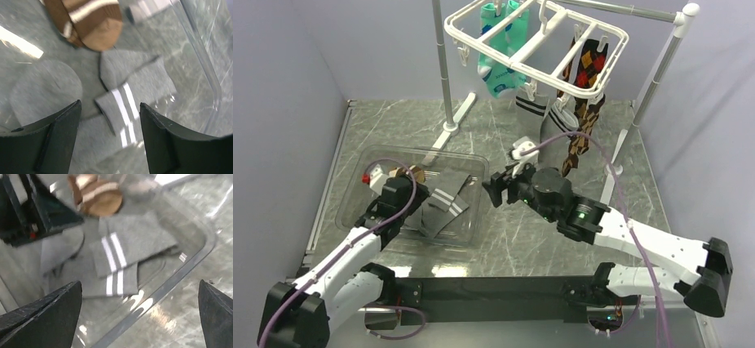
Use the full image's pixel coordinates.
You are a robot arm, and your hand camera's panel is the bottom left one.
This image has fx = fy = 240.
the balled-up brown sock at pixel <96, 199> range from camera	0.498 m.
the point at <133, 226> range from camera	0.454 m.
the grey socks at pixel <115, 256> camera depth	0.439 m.
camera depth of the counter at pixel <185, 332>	0.369 m.
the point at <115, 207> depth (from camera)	0.496 m.
